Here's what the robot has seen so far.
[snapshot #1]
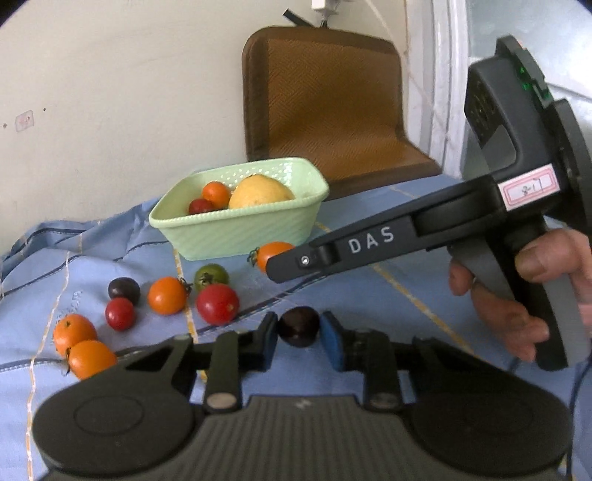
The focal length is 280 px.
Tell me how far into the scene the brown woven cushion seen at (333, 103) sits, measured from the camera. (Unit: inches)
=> 17.1 inches.
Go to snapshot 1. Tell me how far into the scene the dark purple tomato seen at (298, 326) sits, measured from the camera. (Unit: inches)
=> 5.6 inches.
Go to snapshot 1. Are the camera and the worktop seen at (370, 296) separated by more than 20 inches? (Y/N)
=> N.
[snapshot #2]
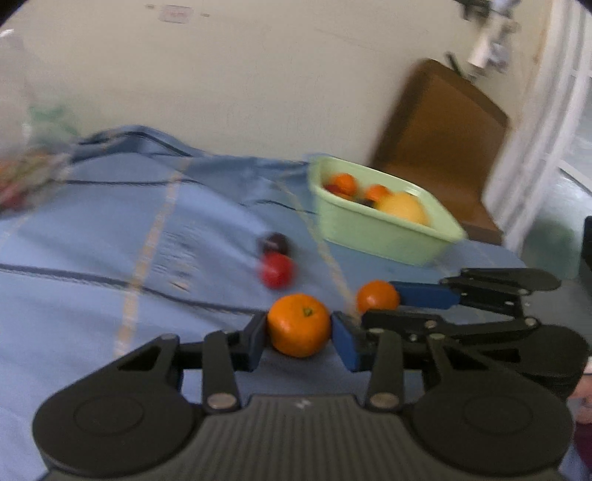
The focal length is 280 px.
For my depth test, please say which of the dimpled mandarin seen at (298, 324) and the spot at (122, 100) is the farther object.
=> The spot at (122, 100).
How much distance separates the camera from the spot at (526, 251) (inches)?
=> 20.4 inches.
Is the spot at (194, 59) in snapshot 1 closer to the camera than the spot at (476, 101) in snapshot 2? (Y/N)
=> Y.
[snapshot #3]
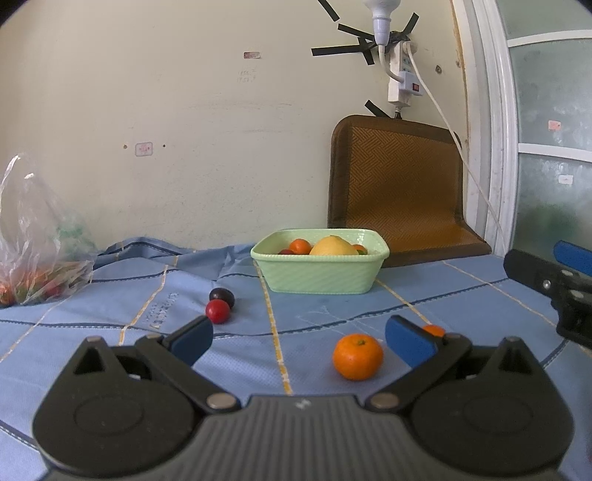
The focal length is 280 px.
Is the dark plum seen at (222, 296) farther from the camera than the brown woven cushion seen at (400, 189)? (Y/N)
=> N.
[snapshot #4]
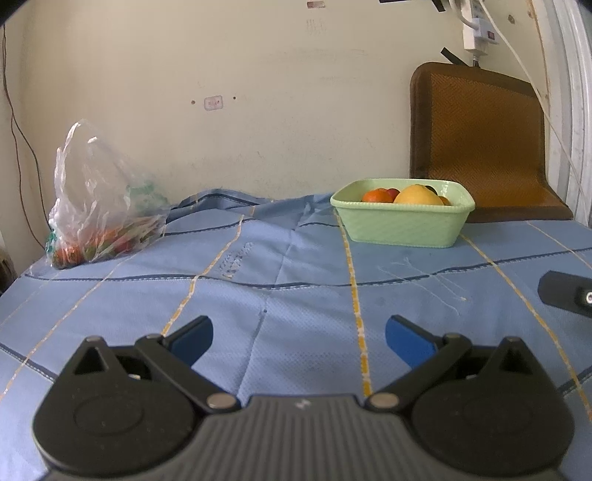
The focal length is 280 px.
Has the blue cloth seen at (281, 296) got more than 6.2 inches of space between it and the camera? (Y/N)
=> Y.
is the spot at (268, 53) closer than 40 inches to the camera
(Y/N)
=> Y.
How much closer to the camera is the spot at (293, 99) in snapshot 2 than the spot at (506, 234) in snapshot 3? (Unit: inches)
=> 7.1 inches.
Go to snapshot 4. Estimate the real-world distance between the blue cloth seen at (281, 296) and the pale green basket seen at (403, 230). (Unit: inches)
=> 6.0 inches.
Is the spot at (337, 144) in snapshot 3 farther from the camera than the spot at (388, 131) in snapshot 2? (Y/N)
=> Y.
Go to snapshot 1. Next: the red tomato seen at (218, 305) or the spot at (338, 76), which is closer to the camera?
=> The red tomato seen at (218, 305).
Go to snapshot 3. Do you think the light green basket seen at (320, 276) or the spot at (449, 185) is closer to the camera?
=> The light green basket seen at (320, 276).
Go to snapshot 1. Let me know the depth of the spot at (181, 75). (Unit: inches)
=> 12.0 inches.
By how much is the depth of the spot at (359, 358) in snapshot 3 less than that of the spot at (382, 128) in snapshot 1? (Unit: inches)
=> 13.6 inches.
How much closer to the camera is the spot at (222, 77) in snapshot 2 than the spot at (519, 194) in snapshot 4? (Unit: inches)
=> 5.5 inches.
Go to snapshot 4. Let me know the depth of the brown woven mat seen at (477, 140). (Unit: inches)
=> 16.4 inches.
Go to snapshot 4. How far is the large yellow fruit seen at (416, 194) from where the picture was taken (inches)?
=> 11.2 inches.
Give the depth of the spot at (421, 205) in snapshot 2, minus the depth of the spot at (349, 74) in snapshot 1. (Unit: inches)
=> -6.0 inches.
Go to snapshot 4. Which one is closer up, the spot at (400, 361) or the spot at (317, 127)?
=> The spot at (400, 361).
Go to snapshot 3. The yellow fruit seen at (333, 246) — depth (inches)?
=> 13.0 inches.
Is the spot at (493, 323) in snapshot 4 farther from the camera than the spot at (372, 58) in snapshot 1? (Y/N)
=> N.
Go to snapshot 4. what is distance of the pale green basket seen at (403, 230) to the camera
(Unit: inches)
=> 11.4 inches.
